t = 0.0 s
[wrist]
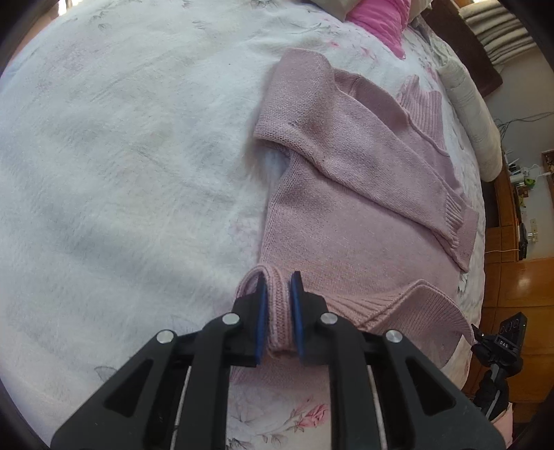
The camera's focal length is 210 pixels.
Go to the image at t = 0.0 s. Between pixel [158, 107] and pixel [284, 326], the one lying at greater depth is pixel [158, 107].
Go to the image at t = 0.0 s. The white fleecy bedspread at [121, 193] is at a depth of 0.118 metres.
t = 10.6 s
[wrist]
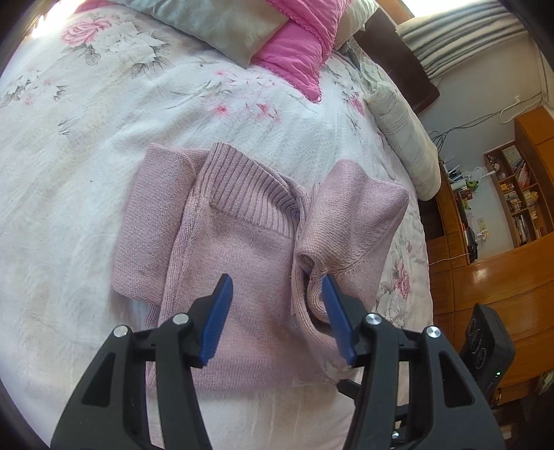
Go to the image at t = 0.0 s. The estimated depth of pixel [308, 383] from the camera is 0.159 metres.
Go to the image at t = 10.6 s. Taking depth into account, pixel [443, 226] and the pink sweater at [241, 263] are 2.037 metres apart.
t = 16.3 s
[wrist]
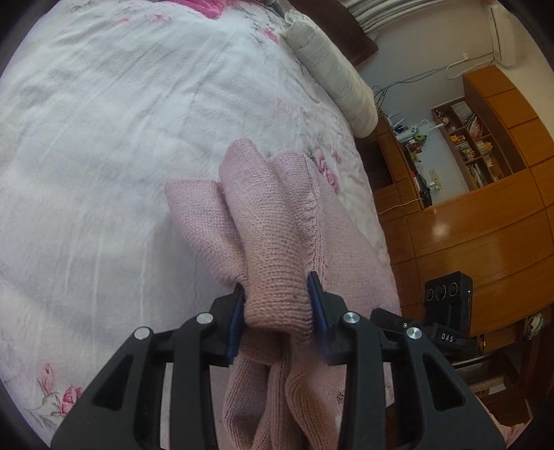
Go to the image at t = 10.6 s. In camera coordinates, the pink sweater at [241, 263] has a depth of 0.225 metres.
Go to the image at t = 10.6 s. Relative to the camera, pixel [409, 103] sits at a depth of 1.224 metres.
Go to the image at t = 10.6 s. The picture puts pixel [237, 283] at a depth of 0.214 metres.
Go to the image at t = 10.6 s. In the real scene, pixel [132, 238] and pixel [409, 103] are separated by 1.861 metres, point to point.
